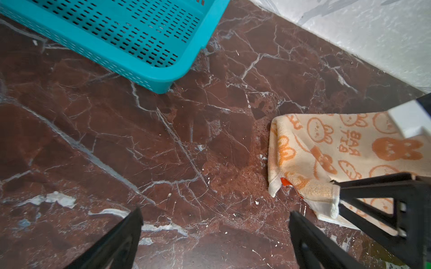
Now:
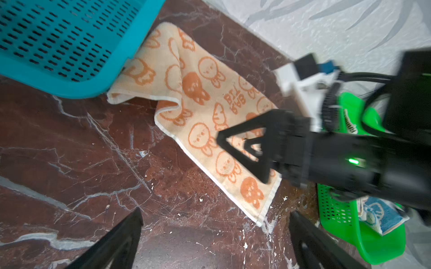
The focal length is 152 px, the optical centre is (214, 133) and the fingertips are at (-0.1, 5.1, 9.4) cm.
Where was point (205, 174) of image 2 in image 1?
[262, 175]
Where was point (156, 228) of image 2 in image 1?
[212, 225]
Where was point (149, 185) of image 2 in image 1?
[205, 179]
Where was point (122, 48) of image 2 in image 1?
[197, 40]
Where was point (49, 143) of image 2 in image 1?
[128, 132]
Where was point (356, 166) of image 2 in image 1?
out of view
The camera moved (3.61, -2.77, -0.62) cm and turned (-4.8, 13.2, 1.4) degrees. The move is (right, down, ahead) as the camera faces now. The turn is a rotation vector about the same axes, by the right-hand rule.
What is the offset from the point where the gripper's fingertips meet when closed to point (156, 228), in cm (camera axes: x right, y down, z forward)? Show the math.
In image 1: (212, 225)
Lens distortion: small
Without the rotation = (212, 225) rotated by (4.8, -13.2, -1.4) degrees = (179, 211)
Shift in x = 179 - 156 = 23 px
Pixels from centre = 179 - 214 = -35 px
Depth = (focal length * move right - pixels from centre * move ahead) / shift = (152 * 3.61 - (-35) * (-0.62)) / 23 = (548.72 - 21.7) / 23 = 527.02 / 23 = 22.9 cm
Right of the camera ≈ -8.9 cm
Down from the camera ≈ 13.4 cm
Offset = (right, down, depth) - fingertips = (-8.9, 13.4, 22.9) - (-0.1, 5.1, 9.4) = (-8.8, 8.3, 13.5) cm
Is that point where the fingertips would close? no
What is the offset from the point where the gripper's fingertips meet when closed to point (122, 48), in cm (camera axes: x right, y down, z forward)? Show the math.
In image 1: (197, 40)
Lens distortion: small
Without the rotation = (197, 40) rotated by (4.8, -13.2, -1.4) degrees = (155, 16)
Shift in x = 155 - 122 = 33 px
Pixels from centre = 155 - 214 = -59 px
Depth = (focal length * move right - pixels from centre * move ahead) / shift = (152 * 3.61 - (-59) * (-0.62)) / 33 = (548.72 - 36.58) / 33 = 512.14 / 33 = 15.5 cm
Right of the camera ≈ -9.4 cm
Down from the camera ≈ -8.2 cm
Offset = (right, down, depth) - fingertips = (-9.4, -8.2, 15.5) - (-0.1, 5.1, 9.4) = (-9.3, -13.3, 6.1) cm
Is that point where the fingertips would close? no
